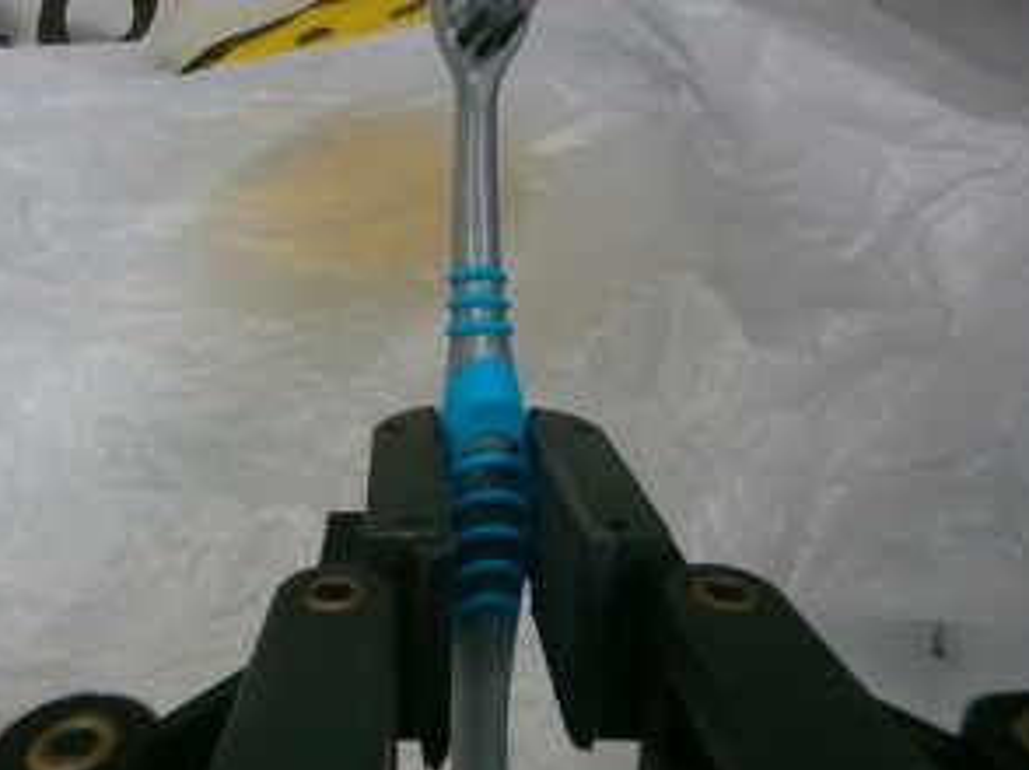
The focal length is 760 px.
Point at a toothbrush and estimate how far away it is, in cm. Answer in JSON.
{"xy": [484, 393], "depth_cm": 11.1}
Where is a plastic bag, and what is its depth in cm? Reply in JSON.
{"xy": [61, 309], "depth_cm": 24.0}
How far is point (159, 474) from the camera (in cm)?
21.4
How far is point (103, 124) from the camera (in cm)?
28.4
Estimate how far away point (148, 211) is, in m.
0.262
